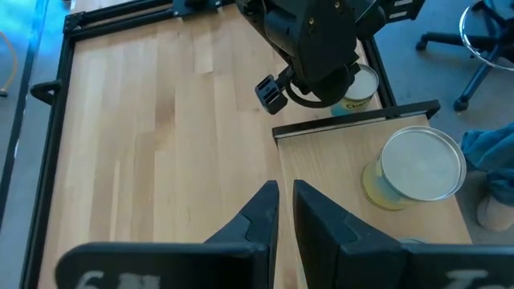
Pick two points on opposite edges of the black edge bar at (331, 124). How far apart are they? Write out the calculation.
Real size ~ 20.5 cm
Endpoints: (272, 133), (440, 108)
Size in pixels = sqrt((440 - 272)**2 + (133 - 108)**2) = 170 px
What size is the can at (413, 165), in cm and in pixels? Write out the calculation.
Real size ~ 10.9 cm
Endpoints: (361, 178), (463, 154)
Size in pixels = sqrt((463 - 361)**2 + (178 - 154)**2) = 105 px
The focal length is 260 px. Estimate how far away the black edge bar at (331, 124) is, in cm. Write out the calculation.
Distance = focal length * real size / size in pixels = 260 * 20.5 / 170 = 31.4 cm
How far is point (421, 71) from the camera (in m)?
1.39
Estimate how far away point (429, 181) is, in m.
0.23
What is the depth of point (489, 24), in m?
1.31
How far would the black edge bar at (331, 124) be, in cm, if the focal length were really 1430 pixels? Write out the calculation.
Distance = focal length * real size / size in pixels = 1430 * 20.5 / 170 = 172.4 cm
